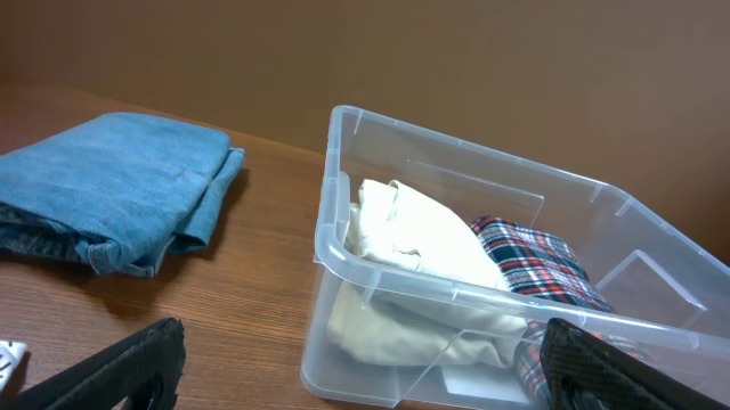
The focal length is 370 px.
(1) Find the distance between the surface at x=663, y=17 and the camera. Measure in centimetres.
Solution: 52.2 centimetres
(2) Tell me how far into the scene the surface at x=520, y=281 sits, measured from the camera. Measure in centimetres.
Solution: 35.0 centimetres
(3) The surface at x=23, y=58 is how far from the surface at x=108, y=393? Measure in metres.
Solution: 0.659 metres
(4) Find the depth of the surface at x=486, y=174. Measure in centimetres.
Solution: 44.6 centimetres
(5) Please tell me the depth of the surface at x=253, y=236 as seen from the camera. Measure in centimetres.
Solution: 38.3 centimetres
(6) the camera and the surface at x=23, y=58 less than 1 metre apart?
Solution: Yes
